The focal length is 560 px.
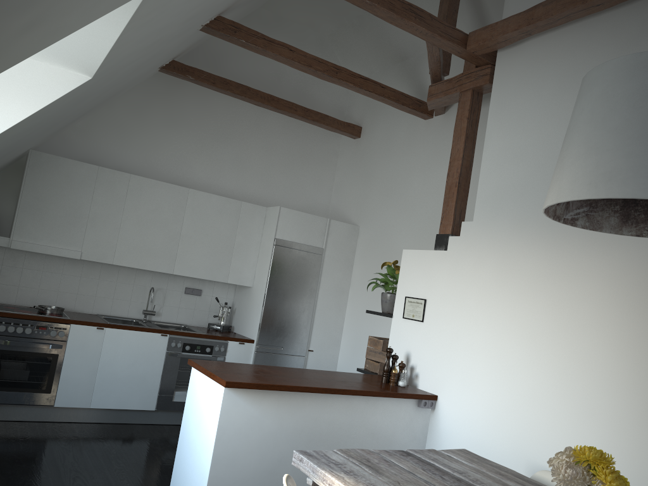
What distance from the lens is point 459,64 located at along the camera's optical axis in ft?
18.4

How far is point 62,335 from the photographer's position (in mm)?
4943

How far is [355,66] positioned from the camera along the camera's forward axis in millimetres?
7132

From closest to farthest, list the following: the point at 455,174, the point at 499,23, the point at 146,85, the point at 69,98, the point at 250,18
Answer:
the point at 69,98
the point at 499,23
the point at 455,174
the point at 146,85
the point at 250,18

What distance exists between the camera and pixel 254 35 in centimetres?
478

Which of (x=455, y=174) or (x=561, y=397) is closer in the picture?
(x=561, y=397)

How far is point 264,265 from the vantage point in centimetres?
606

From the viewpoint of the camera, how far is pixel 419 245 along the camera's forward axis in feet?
18.4

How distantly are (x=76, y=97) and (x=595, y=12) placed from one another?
3.41 metres

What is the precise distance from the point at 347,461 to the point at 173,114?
472 centimetres

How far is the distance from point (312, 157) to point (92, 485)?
4530 mm

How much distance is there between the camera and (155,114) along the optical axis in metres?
6.10

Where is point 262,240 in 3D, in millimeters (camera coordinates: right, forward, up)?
(-676, 6213, 32)

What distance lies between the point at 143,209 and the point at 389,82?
10.4 ft

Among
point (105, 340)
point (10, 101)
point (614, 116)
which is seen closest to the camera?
point (614, 116)

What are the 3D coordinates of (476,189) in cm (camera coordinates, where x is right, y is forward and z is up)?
(139, 509, 48)

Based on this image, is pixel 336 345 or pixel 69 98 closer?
pixel 69 98

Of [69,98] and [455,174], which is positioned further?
[455,174]

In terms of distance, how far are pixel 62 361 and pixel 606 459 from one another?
14.8 feet

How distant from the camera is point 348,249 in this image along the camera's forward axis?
21.4 feet

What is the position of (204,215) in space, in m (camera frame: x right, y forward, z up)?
(-1.26, 5.92, 0.29)

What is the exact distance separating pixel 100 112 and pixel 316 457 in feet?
15.1

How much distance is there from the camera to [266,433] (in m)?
3.48
